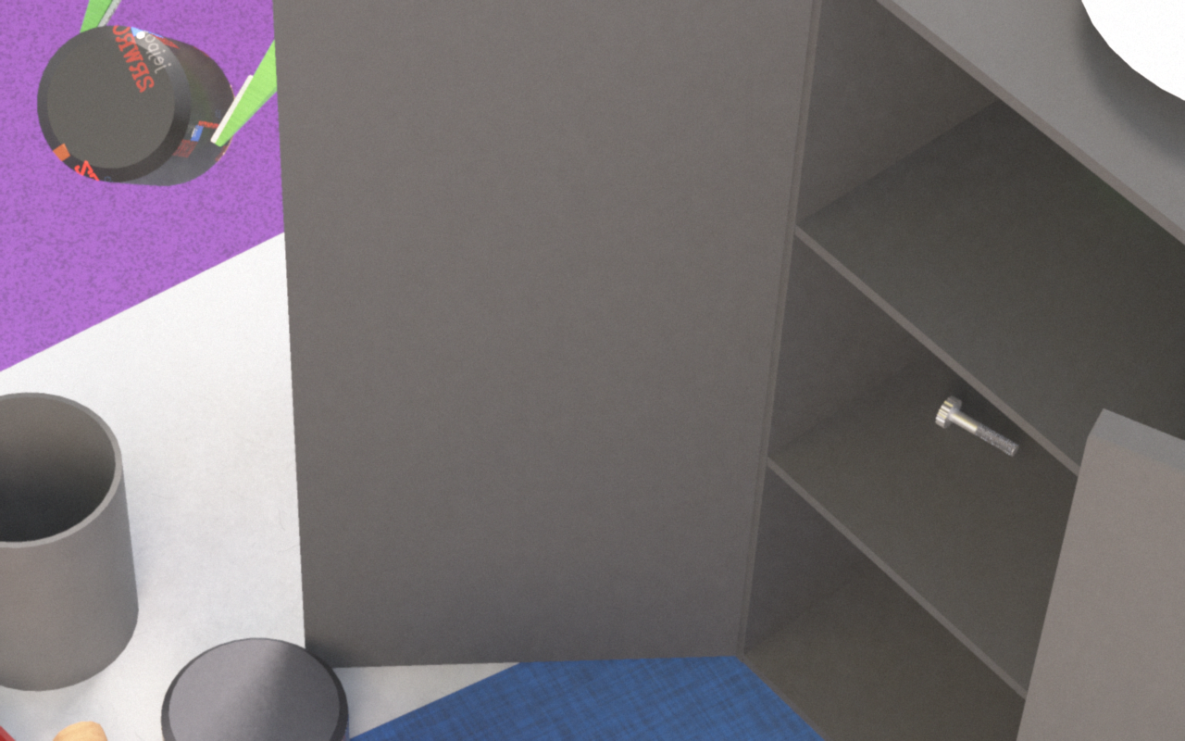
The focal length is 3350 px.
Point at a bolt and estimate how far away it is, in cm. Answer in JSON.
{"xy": [972, 425], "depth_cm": 147.1}
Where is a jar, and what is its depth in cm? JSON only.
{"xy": [133, 106], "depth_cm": 144.7}
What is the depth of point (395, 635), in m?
1.555
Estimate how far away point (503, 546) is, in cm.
150.8
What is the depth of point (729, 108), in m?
1.303
